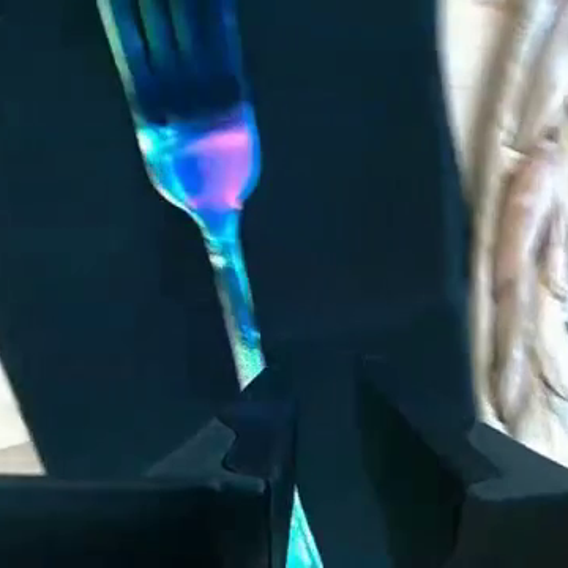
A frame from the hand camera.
how far to strafe and how far to raise or lower to aim at the shiny blue-teal fork
Measure in centimeters. Tell me briefly.
Move the gripper 2.8 centimeters to the left and 6.8 centimeters up.

How much further along its pointing direction must the tool tip go to reach the level of the shiny blue-teal fork, in centimeters? Tell me briefly.
It's 1.6 centimeters.

